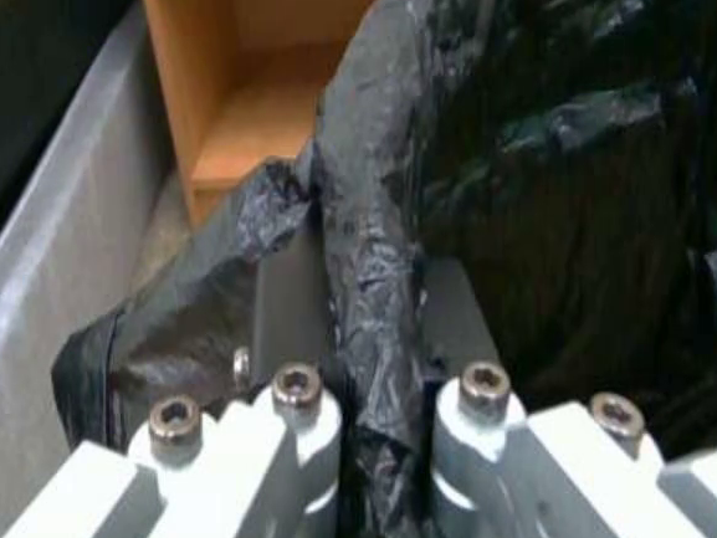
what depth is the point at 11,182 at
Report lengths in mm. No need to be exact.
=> 533
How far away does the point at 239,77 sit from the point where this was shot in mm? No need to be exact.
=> 939
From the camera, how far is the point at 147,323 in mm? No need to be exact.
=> 149
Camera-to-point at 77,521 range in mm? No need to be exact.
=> 73
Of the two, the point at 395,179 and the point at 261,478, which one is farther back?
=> point at 395,179
